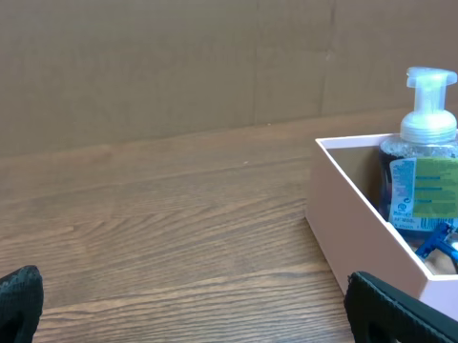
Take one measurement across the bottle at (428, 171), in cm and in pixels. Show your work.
True size ≈ 15.9 cm
Edges: (418, 240), (443, 69)
Size in the image = √((443 - 418)² + (240 - 69)²) = 173 px
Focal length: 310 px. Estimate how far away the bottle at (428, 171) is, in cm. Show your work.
Depth = focal length × true size / size in the image = 310 × 15.9 / 173 = 28.5 cm
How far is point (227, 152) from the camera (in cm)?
54.0
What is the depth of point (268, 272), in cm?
30.9
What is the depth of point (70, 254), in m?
0.35
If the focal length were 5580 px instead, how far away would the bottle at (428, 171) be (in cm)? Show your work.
Depth = focal length × true size / size in the image = 5580 × 15.9 / 173 = 512.8 cm
